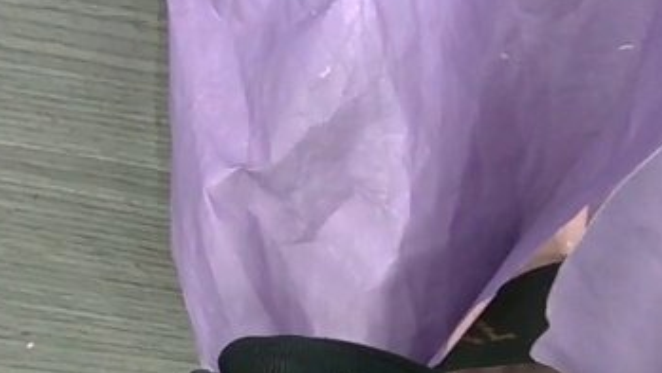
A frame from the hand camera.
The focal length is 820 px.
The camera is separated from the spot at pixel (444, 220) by 0.203 metres.
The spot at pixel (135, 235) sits 0.222 metres from the camera.
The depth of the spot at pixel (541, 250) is 0.208 metres.
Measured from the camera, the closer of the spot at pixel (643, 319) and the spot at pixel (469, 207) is the spot at pixel (643, 319).
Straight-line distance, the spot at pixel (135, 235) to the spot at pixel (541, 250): 0.106 metres.
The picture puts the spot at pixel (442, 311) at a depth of 0.206 metres.
